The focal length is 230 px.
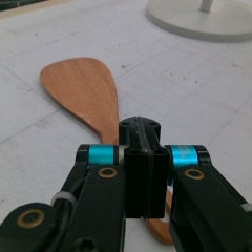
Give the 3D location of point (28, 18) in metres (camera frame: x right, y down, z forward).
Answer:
(-0.165, -0.183, 0.378)

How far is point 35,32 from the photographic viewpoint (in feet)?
1.122

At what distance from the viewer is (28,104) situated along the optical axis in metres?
0.222

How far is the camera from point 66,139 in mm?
193

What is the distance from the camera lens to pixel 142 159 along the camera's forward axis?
0.236ft

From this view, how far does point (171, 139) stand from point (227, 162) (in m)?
0.048

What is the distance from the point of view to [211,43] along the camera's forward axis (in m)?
0.346

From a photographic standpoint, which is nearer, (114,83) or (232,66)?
(114,83)

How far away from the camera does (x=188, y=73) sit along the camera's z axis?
28.2 cm

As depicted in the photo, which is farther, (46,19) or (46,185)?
(46,19)

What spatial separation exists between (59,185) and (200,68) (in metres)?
0.223

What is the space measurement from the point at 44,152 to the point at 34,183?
2.8 centimetres

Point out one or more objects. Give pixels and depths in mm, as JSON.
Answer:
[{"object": "spatula", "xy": [84, 91], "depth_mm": 232}]

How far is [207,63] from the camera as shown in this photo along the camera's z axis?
0.303 meters

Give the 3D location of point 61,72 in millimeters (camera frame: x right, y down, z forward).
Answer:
(-73, -60, 253)

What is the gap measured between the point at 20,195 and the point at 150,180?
4.68 inches

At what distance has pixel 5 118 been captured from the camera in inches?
8.11

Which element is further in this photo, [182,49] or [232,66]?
[182,49]
